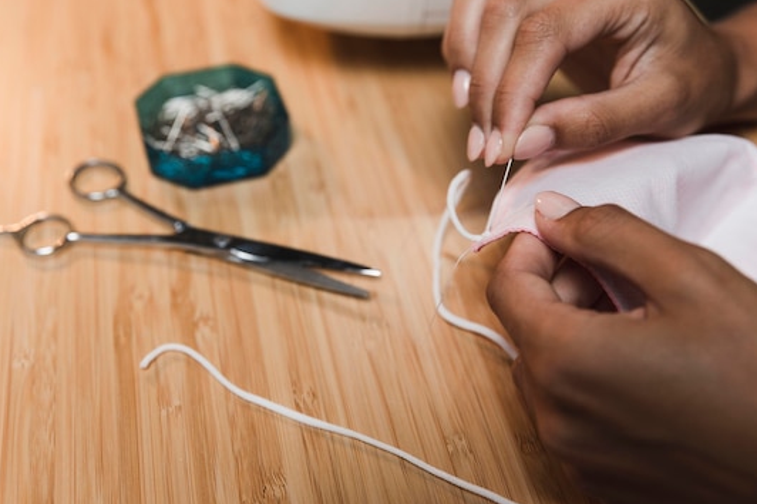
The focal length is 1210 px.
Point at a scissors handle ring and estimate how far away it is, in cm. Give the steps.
Pixel: (43, 234)
Opposite edges: (14, 238), (71, 229)
Apparent size = √((71 − 14)² + (238 − 229)²) = 58 px
Actual size ≈ 2.3 cm
Distance = focal length × actual size / apparent size = 1210 × 2.3 / 58 = 48.0 cm
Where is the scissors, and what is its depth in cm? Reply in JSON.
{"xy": [180, 237], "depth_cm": 47.5}
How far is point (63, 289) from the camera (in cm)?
46.5
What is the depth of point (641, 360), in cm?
36.6
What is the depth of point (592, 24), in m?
0.446
